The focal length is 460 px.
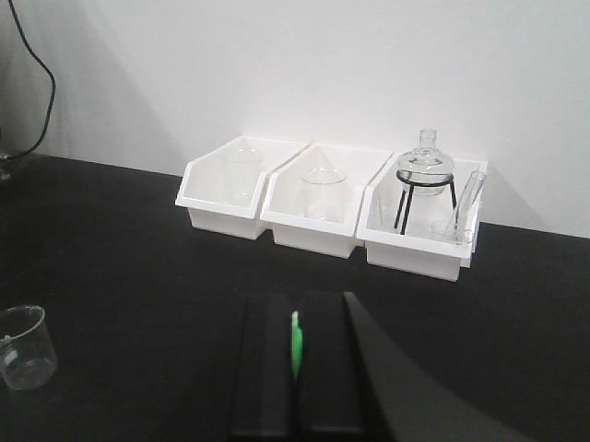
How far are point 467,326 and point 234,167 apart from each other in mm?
492

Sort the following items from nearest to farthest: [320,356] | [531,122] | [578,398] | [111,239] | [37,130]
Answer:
[320,356] < [578,398] < [531,122] < [111,239] < [37,130]

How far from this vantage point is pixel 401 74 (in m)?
0.75

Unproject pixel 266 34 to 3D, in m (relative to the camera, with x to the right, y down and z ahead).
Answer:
(-0.048, -0.309, 0.823)

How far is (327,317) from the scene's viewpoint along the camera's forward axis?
0.341ft

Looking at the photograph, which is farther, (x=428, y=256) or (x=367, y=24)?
(x=367, y=24)

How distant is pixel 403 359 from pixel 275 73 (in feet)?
2.65

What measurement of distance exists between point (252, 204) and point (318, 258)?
0.435 ft

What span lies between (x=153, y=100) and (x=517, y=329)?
2.655ft

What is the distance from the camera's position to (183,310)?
0.59 metres

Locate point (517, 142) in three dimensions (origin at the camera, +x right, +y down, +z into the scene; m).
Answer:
(0.354, -0.100, 0.724)

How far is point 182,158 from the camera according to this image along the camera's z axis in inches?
39.98

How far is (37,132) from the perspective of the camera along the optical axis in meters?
1.16

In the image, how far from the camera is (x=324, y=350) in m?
0.09

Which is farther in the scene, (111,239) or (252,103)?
(252,103)

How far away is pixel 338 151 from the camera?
2.778ft

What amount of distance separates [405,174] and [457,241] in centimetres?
11.7

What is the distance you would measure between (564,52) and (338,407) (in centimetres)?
73.2

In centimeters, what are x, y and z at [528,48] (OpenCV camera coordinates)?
(34.2, -22.9, 66.7)

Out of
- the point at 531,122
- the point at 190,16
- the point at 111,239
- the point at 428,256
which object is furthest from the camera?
the point at 190,16

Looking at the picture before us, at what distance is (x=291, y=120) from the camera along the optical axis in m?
0.87

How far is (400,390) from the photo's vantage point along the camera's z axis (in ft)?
0.25

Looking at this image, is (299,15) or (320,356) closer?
(320,356)
